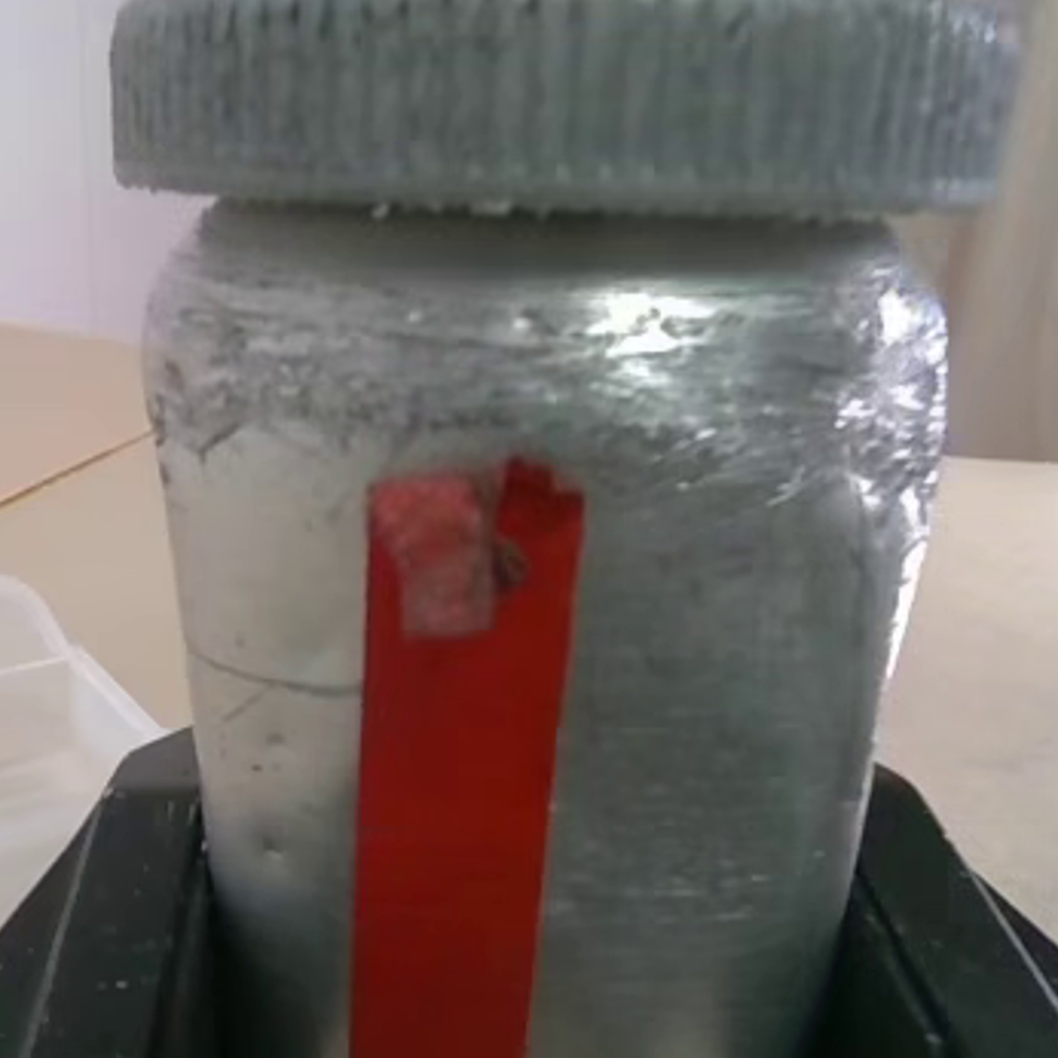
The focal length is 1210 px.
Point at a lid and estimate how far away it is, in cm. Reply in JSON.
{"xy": [567, 84], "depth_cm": 5.4}
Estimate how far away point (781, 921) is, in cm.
6.5
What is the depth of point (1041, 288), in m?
0.96
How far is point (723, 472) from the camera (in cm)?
5.6
